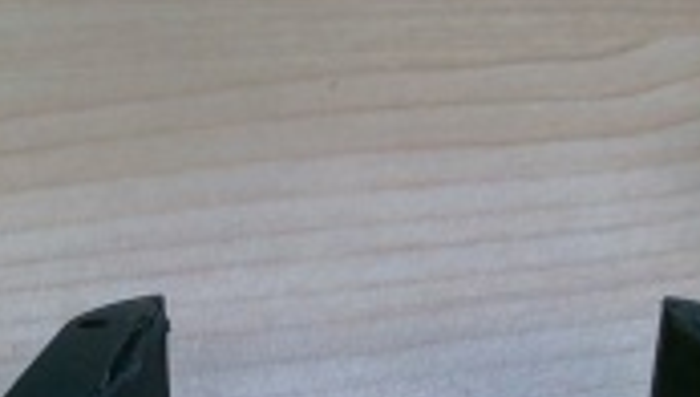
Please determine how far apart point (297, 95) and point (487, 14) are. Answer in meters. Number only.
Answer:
0.042
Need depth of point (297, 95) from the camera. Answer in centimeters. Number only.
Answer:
15.3
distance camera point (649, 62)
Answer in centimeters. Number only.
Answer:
16.4
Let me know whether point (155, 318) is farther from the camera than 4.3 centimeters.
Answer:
yes
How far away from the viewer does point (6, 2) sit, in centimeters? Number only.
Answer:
16.3
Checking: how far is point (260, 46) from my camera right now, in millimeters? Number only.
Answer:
160
